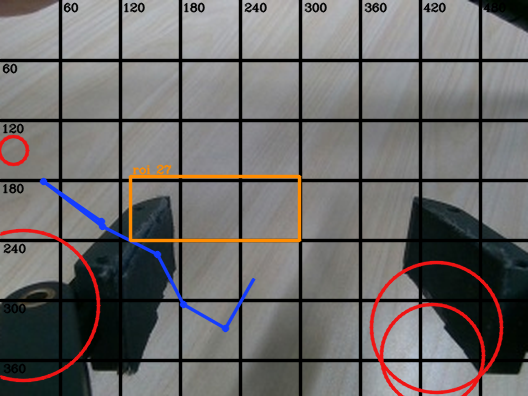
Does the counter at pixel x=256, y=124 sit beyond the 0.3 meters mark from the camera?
no

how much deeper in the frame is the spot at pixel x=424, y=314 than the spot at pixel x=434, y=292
about 0.055 meters

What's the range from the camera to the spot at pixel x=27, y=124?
about 0.181 meters

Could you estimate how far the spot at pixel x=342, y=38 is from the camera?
about 0.238 meters

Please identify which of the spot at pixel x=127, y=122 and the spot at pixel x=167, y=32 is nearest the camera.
the spot at pixel x=127, y=122

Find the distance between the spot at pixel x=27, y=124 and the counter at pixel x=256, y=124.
about 0.118 meters

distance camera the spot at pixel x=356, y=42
about 0.238 meters

